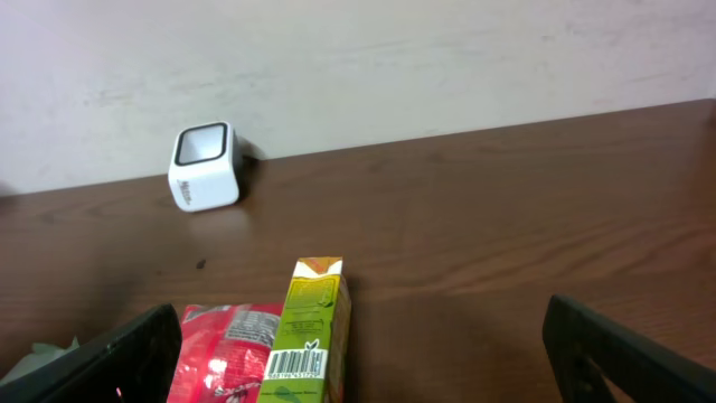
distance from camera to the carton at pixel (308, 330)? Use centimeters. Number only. 23.5
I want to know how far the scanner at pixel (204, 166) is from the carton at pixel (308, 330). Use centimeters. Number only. 33.2
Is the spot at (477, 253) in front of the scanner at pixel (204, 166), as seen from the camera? Yes.
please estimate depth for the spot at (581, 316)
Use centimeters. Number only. 8.0
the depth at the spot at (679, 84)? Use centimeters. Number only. 56.4
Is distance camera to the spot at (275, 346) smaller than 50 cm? Yes.
